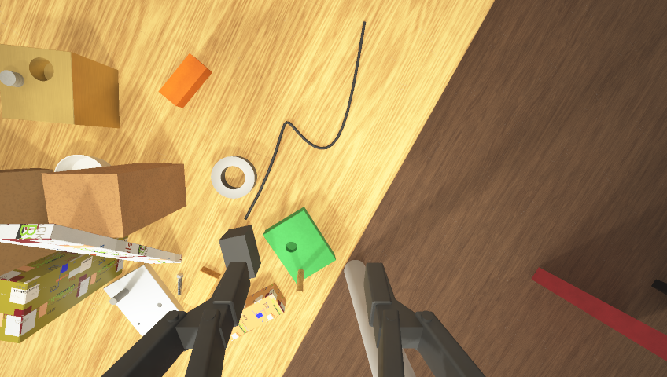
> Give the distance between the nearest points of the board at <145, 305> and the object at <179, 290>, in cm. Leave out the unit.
0.9
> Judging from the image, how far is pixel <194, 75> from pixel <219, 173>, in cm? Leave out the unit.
12.6
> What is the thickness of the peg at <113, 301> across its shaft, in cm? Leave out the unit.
0.9
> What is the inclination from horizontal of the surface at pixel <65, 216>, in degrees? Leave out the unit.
0
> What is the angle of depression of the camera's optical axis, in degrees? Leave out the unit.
80
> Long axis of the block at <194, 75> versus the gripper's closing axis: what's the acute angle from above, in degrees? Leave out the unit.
49
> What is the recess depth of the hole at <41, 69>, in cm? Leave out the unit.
1.6
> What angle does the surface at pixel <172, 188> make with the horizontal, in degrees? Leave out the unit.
90
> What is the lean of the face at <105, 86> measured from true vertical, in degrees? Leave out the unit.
0
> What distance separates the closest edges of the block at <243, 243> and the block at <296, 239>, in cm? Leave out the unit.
1.7
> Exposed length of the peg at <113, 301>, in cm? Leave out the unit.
2.6
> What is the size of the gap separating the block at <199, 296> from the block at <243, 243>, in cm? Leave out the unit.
2.8
